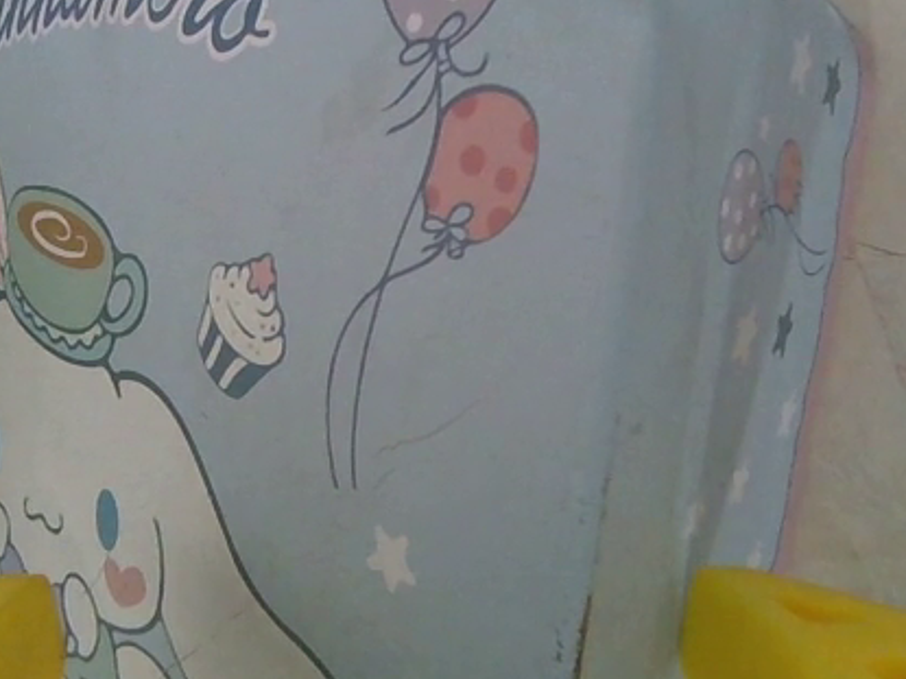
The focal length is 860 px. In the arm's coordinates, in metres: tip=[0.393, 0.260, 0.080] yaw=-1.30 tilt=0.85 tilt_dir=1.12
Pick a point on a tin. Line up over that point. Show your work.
Tin: pixel (387, 249)
Going straight down, the gripper lands at: (368, 616)
Error right in the image ≈ 0.012 m
Error up in the image ≈ 0.038 m
Image right, in the arm's axes = (cos(yaw), sin(yaw)) = (cos(-1.30), sin(-1.30)) = (0.267, -0.964)
Image up, in the arm's axes = (-sin(yaw), cos(yaw)) = (0.964, 0.267)
Move = error right · image right + error up · image up = 0.012 · (0.267, -0.964) + 0.038 · (0.964, 0.267) = (0.040, -0.001) m
Target = tip + move = (0.393, 0.260) + (0.040, -0.001) = (0.433, 0.259) m
Distance to move = √(0.040² + (-0.001)²) = 0.040 m
Lined up to begin with (within 0.02 m)? 0.040 ≥ 0.02, so no
